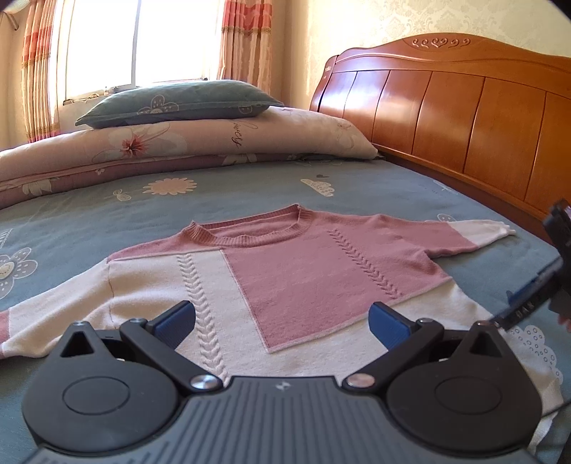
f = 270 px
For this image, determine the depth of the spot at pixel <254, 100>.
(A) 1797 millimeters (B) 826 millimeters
B
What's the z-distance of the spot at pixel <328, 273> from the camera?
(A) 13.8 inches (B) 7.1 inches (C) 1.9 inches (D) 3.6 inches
A
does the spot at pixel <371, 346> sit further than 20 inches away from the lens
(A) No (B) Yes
A
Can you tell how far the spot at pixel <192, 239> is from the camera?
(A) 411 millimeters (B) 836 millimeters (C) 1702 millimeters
A
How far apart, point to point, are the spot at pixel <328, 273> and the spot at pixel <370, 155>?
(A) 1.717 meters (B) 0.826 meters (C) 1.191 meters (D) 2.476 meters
B
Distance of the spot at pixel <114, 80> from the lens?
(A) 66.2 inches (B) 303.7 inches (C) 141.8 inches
A
